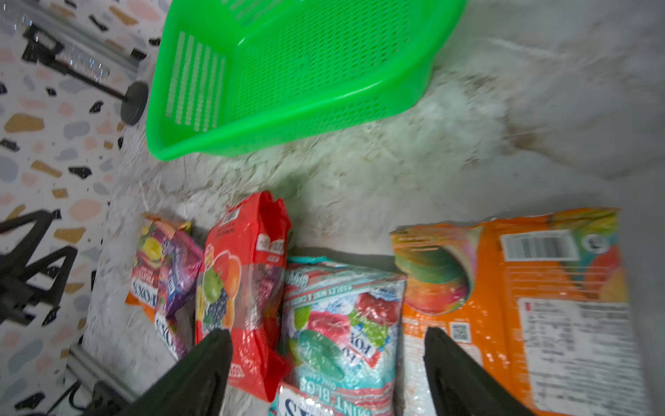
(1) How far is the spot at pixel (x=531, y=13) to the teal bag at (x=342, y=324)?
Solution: roughly 28.4 cm
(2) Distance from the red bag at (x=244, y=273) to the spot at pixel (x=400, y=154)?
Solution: roughly 18.0 cm
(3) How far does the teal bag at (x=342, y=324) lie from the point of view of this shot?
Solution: roughly 19.5 cm
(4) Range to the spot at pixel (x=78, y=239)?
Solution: roughly 59.5 cm
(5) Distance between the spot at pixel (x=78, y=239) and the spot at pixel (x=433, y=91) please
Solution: roughly 84.6 cm
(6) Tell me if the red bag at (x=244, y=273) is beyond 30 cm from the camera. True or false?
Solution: false
